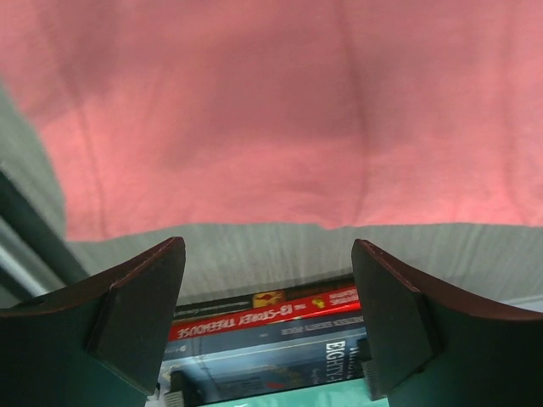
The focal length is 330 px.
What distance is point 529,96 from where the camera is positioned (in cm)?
17.6

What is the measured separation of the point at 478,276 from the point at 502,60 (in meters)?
0.206

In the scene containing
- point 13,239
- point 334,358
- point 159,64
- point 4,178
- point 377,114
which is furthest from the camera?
point 334,358

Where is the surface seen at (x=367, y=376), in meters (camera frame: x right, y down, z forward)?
(0.068, 0.124, 0.237)

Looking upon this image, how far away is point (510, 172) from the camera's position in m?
0.209

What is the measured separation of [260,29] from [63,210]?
152 mm

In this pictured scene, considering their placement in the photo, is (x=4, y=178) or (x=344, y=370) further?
(x=344, y=370)

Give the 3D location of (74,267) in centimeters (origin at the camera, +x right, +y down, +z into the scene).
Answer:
(-15.3, 5.0, 25.4)

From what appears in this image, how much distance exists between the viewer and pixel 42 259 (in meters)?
0.244

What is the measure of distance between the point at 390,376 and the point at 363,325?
151 millimetres

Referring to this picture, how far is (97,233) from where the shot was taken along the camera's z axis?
203 millimetres

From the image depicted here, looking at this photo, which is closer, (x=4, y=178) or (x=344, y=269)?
(x=4, y=178)

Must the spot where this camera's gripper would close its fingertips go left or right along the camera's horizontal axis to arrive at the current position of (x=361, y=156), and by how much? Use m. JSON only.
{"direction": "right", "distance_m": 0.054}

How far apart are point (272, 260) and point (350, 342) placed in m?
0.087

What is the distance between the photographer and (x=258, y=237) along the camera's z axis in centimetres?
23.0

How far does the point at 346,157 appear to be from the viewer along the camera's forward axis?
18.9cm

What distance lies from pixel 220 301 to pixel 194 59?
0.191 metres

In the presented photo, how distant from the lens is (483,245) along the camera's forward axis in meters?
0.266

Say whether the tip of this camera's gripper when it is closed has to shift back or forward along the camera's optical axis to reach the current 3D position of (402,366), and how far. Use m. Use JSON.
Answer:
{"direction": "back", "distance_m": 0.058}

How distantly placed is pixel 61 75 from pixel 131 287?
4.28 inches

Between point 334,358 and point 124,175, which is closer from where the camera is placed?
point 124,175

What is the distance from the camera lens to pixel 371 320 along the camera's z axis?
0.394 ft

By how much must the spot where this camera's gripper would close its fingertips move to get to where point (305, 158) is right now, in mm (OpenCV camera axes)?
(21, -43, 38)

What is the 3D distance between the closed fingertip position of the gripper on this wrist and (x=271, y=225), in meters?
0.074

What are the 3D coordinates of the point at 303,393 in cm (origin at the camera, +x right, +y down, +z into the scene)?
(2.3, 14.6, 25.2)

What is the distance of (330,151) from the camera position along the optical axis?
18.5 centimetres

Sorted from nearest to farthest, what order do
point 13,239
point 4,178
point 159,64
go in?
point 159,64 < point 4,178 < point 13,239
